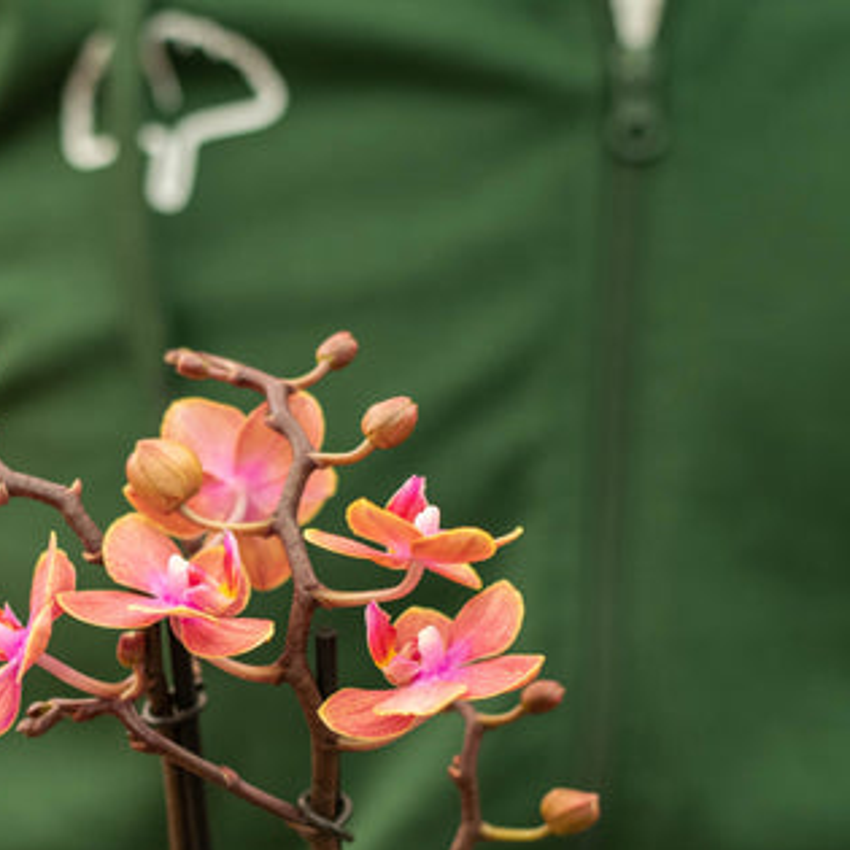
- How long is the pink orchid flower at (433, 665), measured along its longest visible side in cm? Digits only.
= 4.5
- Give an estimate of the distance between the orchid flower petal at (111, 608) and the zipper pull at (635, 106). [cm] Digits only.
= 41.0
- Need depth of the pink orchid flower at (433, 665) from the camera. [cm] Digits only.
= 43.6
- Which is at a greater distance from the camera, the zipper pull or the orchid flower petal at (111, 608)?
= zipper pull
- Ignoring perspective, which is bigger, the zipper pull or the orchid flower petal at (111, 608)?
= zipper pull
